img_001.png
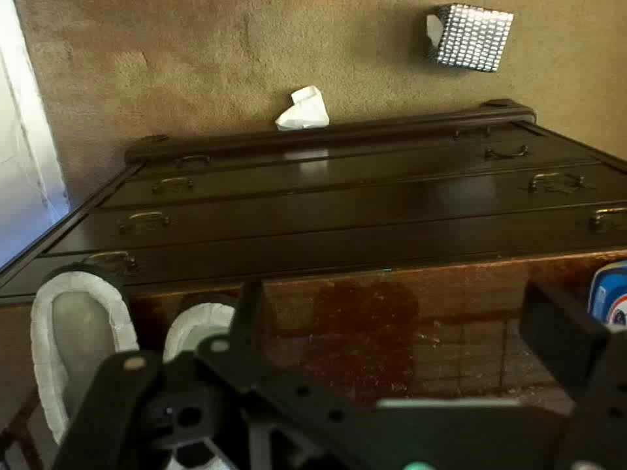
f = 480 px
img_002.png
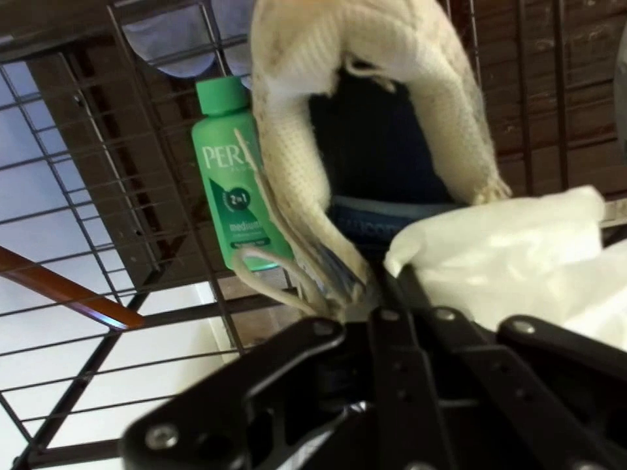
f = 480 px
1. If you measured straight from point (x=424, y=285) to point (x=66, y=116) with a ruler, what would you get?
It's about 21 inches.
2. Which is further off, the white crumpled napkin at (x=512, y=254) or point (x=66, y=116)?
It would be point (x=66, y=116).
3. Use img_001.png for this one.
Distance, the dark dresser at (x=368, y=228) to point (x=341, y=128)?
Approximately 21 inches.
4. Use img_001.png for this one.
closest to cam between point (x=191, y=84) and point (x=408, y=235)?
It looks like point (x=408, y=235) is nearer.
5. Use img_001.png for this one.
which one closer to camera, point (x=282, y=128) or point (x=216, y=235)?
That would be point (x=216, y=235).
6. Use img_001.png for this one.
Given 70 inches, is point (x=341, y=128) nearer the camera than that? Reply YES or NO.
YES
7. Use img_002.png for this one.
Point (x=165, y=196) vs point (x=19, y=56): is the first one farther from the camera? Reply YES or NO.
YES
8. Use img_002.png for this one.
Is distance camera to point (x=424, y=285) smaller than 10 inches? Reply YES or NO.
YES
